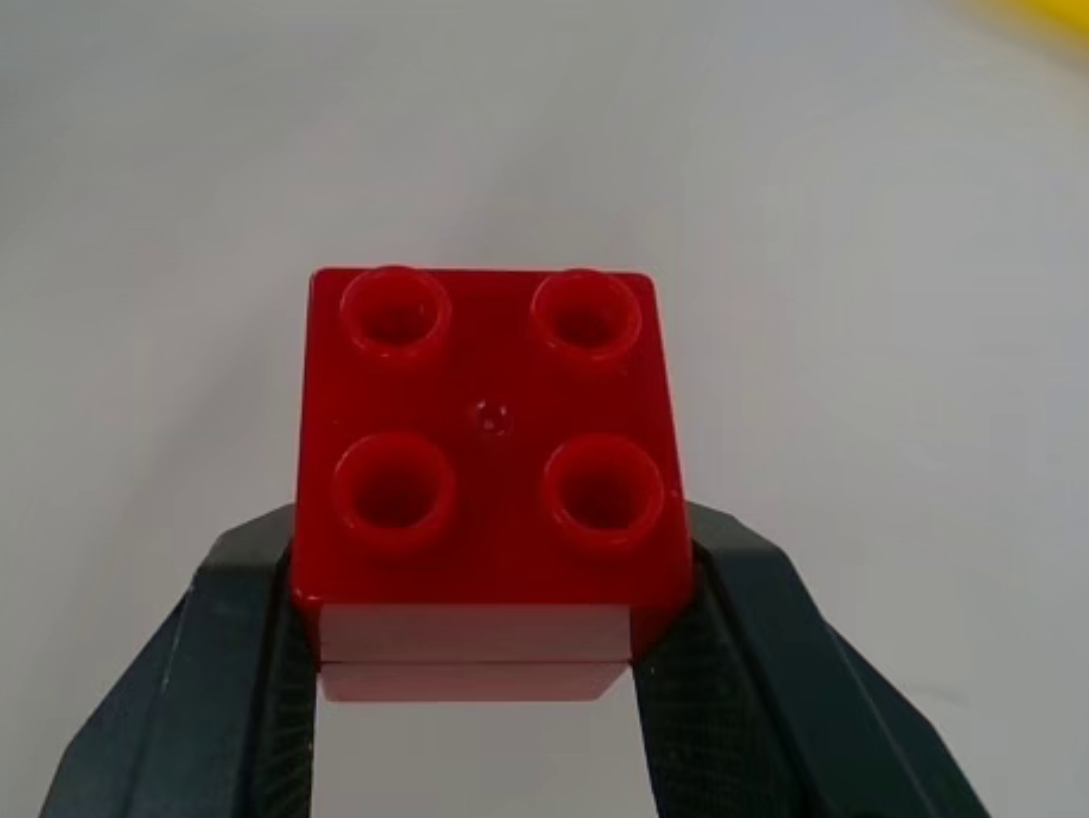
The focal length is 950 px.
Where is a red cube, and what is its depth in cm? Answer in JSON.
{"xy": [493, 540], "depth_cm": 7.6}
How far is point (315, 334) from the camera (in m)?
0.083
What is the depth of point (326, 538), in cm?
7.6
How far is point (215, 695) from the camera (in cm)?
6.5
